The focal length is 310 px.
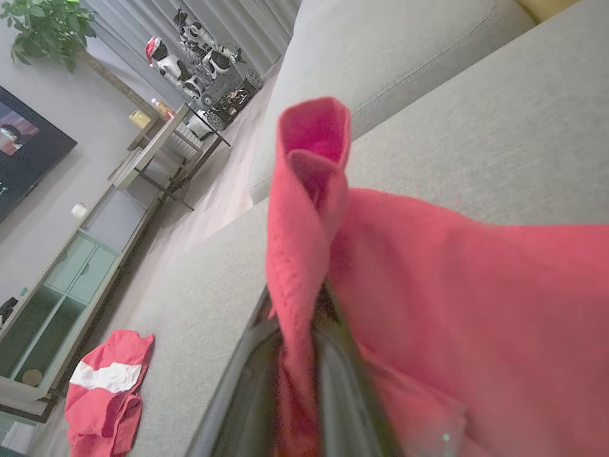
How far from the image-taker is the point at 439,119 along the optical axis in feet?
0.96

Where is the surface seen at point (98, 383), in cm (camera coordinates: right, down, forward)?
(-29.0, 21.6, 40.8)

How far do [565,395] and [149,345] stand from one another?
0.44 meters

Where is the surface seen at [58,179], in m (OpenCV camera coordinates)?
(-1.942, -0.387, 2.408)

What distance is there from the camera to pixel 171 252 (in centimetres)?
197.3

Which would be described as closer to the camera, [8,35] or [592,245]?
[592,245]

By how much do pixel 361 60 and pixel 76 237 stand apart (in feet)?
7.22

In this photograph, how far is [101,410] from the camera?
0.34m

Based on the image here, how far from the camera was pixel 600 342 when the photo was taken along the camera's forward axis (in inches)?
4.16

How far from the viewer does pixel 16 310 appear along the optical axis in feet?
5.26

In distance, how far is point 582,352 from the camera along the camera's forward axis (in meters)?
0.11

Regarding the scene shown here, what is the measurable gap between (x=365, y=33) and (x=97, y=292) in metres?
2.15

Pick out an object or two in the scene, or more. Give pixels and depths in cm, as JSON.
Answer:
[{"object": "cloth", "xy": [490, 304], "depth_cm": 12.0}]

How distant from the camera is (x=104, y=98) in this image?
309.9cm

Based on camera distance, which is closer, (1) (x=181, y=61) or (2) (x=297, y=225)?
(2) (x=297, y=225)

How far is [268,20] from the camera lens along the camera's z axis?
10.754 ft

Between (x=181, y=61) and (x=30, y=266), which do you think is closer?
(x=30, y=266)

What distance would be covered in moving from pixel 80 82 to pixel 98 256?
1948mm
